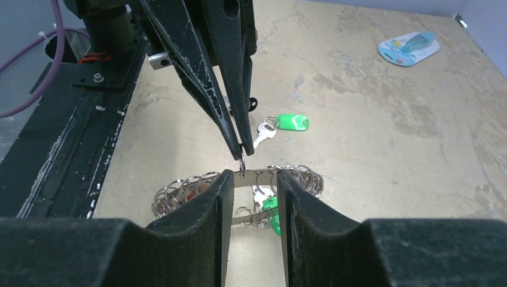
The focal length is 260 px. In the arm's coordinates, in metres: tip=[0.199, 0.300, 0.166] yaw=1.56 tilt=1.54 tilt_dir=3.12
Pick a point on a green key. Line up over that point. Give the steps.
Green key: at (291, 122)
Where the gripper would land: (239, 249)
Gap right in the image: about 0.066 m
Gap up in the image: about 0.173 m
Image right, in the arm's axes = (cos(yaw), sin(yaw)) = (cos(1.56), sin(1.56)) = (0.011, 1.000)
Image up, in the arm's axes = (-sin(yaw), cos(yaw)) = (-1.000, 0.011)
Move = gap right * image right + gap up * image up = 0.066 * (0.011, 1.000) + 0.173 * (-1.000, 0.011) = (-0.172, 0.068) m
Goal = tip + move = (0.199, 0.300) + (-0.172, 0.068) = (0.027, 0.368) m
Distance to move = sqrt((-0.172)^2 + 0.068^2) = 0.185 m
Lined up to begin with (within 0.02 m)? 0.185 >= 0.02, so no
